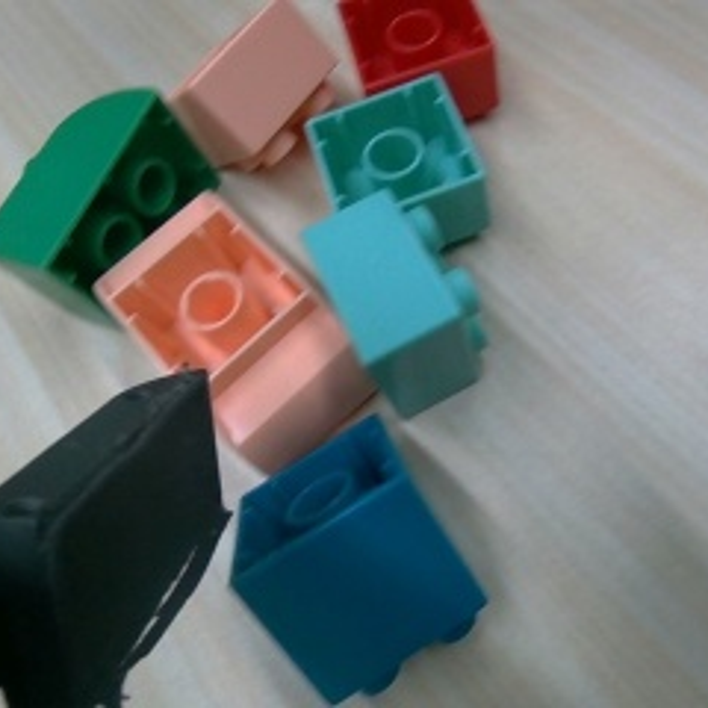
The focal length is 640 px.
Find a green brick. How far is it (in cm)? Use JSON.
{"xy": [101, 202], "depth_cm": 14.3}
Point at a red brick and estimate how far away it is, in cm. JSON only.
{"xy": [417, 45], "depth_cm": 14.9}
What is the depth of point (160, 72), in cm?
19.2
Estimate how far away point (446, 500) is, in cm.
12.9
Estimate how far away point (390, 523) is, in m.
0.10
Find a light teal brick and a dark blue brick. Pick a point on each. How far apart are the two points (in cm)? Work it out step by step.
Light teal brick: pixel (402, 302), depth ≈ 11.1 cm
Dark blue brick: pixel (352, 567), depth ≈ 10.3 cm
Difference in the image plane ≈ 4.4 cm
Depth difference = 11.1 - 10.3 = 0.8 cm
Total distance = √(difference in the image plane² + depth difference²) = √(4.4² + 0.8²) = 4.5 cm
